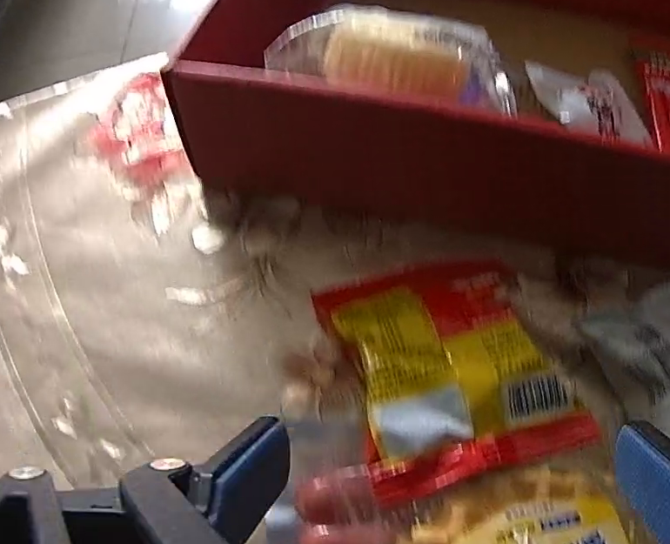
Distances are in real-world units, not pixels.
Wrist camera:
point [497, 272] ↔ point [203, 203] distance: 130 millimeters
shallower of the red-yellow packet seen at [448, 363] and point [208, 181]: the red-yellow packet seen at [448, 363]
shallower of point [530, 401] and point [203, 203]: point [530, 401]
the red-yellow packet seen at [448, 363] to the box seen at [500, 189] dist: 70 millimeters
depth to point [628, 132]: 277 millimeters
